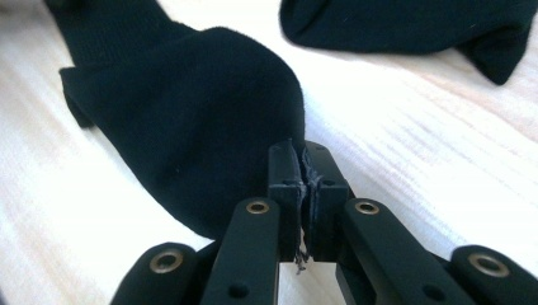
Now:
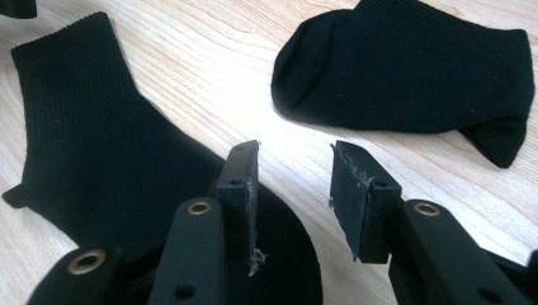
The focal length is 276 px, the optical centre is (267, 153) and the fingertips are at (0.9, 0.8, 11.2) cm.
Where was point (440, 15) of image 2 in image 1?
out of view
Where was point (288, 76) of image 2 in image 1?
[295, 3]
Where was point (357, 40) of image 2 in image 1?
out of view
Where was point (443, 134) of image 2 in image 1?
[442, 52]
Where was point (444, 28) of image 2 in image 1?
out of view
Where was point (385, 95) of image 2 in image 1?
[388, 19]
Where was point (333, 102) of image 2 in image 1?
[337, 27]
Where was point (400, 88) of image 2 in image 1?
[403, 11]
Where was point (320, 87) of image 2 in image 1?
[326, 12]
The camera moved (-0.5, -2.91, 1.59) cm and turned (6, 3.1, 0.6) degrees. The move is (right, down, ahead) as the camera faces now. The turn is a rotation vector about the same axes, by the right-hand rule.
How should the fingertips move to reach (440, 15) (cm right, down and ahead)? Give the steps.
Match in image 1: out of view, so can't triangulate
Estimated depth ~ 17.9 cm
Right of the camera = (x - centre x) * depth / focal length = (440 - 267) * 17.9 / 276 = 11.2 cm
Down from the camera = (y - centre y) * depth / focal length = (15 - 153) * 17.9 / 276 = -8.9 cm
Offset = (right, down, depth) - fingertips = (11.2, -8.9, 17.9) - (0.9, 0.8, 11.2) = (10.3, -9.7, 6.7) cm
If I closed now, would that point be between the fingertips? no
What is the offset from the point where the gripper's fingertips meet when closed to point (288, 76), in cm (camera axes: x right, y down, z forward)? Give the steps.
Match in image 1: (295, 3)
Lens distortion: small
Corrected for the turn = (295, 3) rotated by (-6, -3.1, -0.6) degrees = (278, 39)
Parallax in y = 39 - 76 = -37 px
Pixels from centre = 39 - 153 = -114 px
Depth = (focal length * move down - pixels from centre * move ahead) / parallax = (276 * (-2.91) - (-114) * 1.59) / (-37) = (-803.16 - (-181.26)) / (-37) = -621.9 / (-37) = 16.8 cm
Right of the camera = (x - centre x) * depth / focal length = (288 - 267) * 16.8 / 276 = 1.3 cm
Down from the camera = (y - centre y) * depth / focal length = (76 - 153) * 16.8 / 276 = -4.7 cm
Offset = (right, down, depth) - fingertips = (1.3, -4.7, 16.8) - (0.9, 0.8, 11.2) = (0.4, -5.5, 5.6) cm
If I closed now, would that point be between the fingertips? no
